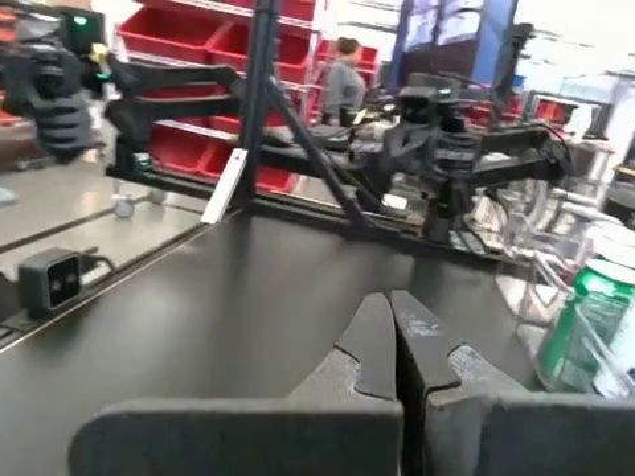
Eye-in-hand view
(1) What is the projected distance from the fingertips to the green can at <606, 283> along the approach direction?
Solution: Roughly 228 mm
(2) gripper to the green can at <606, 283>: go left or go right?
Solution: Right
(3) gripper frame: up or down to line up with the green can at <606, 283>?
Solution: Down
